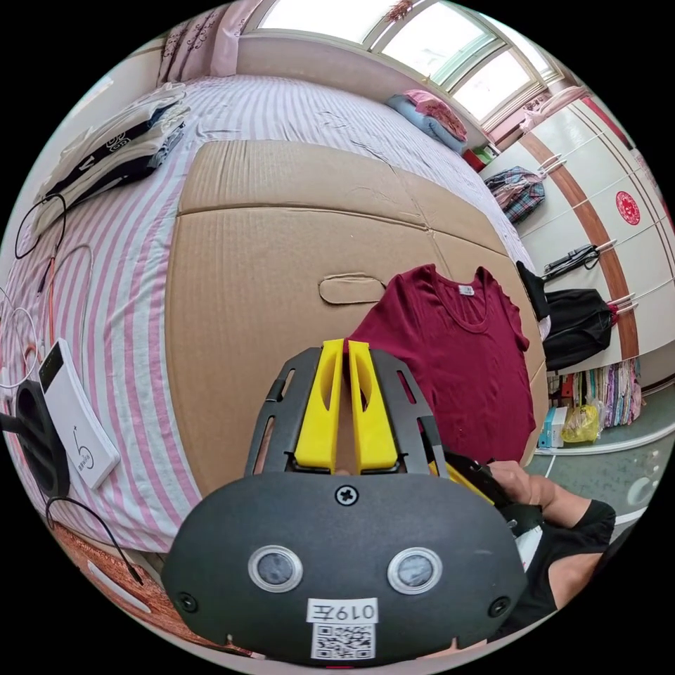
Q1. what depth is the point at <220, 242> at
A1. Approximately 10.2 inches.

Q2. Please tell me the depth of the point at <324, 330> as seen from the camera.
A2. Approximately 11.5 inches.

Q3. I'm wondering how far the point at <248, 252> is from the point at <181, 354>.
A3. Approximately 7.1 inches.

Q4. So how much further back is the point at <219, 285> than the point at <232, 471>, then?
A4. Approximately 1.9 inches.

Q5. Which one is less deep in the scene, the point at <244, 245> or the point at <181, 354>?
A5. The point at <181, 354>.

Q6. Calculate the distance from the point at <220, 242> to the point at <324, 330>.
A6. Approximately 8.7 inches.

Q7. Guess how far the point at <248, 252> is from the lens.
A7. Approximately 10.8 inches.

